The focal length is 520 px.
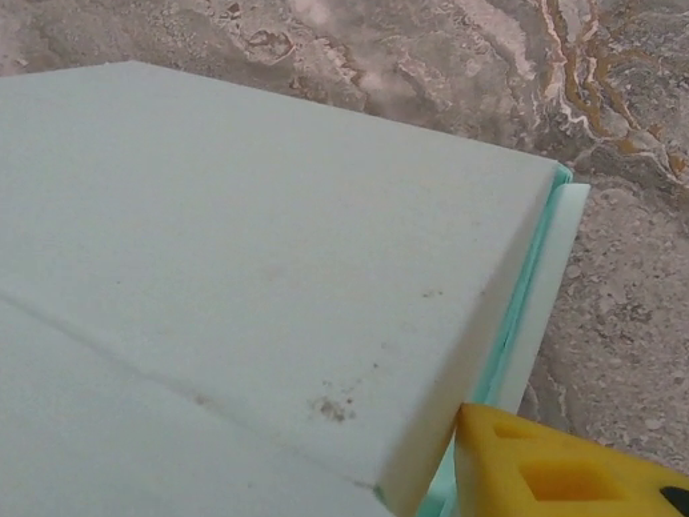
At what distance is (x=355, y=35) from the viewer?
7.96 inches

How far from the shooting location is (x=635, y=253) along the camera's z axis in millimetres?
148

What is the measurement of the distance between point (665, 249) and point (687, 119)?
1.74 inches

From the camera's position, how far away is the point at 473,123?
176 millimetres

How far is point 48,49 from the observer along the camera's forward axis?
0.834 ft

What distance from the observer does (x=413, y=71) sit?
0.621 feet

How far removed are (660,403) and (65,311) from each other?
0.14m

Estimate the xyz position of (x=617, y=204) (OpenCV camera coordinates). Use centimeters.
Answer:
(8.4, -1.6, 15.3)

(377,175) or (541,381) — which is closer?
(377,175)

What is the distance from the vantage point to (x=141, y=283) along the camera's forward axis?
0.08 meters

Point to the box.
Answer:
[216,252]

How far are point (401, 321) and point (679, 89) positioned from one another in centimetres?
14.3

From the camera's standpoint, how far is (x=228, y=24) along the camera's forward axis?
0.736 ft

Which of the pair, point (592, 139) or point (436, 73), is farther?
point (436, 73)

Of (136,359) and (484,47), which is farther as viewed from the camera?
(484,47)

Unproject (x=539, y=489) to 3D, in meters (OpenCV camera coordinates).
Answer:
(0.027, 0.032, 0.072)

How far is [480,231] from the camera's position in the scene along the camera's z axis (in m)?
0.10
